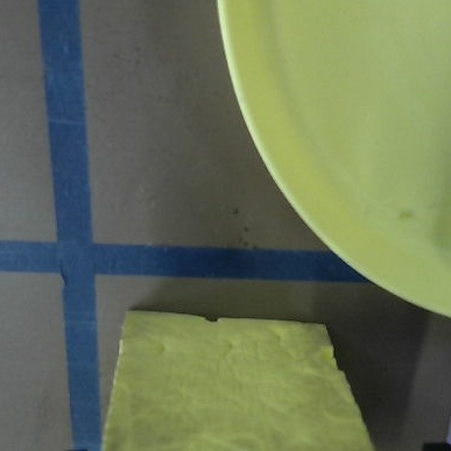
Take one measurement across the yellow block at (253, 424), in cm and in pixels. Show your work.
Physical span ≈ 6.0 cm
Edges: (105, 424), (364, 424)
Span in the image = 364 - 105 = 259 px
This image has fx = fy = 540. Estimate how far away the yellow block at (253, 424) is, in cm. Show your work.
Depth = focal length · physical span / span in the image = 540 · 6.0 / 259 = 12.5 cm
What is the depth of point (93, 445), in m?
0.189
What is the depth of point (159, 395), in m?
0.130
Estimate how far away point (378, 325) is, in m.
0.169
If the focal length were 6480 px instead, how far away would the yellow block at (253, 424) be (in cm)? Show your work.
Depth = focal length · physical span / span in the image = 6480 · 6.0 / 259 = 150.1 cm
